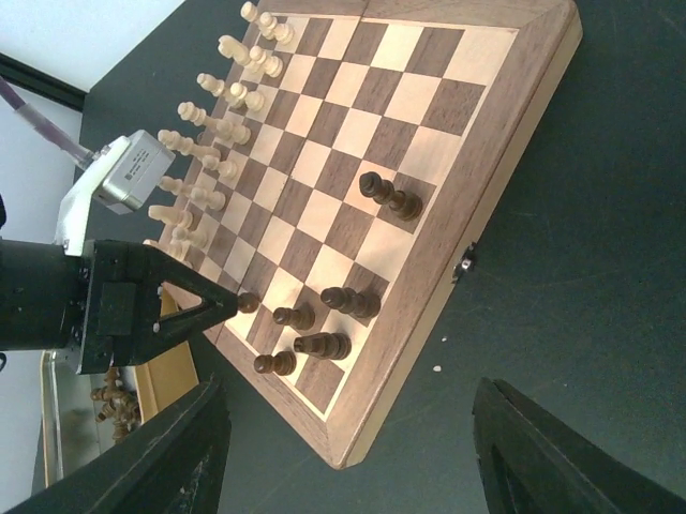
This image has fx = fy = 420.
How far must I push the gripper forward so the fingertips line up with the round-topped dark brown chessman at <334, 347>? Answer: 12.6 cm
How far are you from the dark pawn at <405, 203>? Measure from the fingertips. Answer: 15.5 cm
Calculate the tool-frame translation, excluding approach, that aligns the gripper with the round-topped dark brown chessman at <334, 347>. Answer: Left by 0.7 cm and down by 8.2 cm
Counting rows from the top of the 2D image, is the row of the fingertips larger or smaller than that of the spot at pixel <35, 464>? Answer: Smaller
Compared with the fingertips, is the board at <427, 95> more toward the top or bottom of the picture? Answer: Top
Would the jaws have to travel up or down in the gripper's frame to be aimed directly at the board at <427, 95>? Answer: Up
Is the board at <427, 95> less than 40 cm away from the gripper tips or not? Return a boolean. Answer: True
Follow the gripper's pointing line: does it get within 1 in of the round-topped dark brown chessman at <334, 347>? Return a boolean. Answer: False
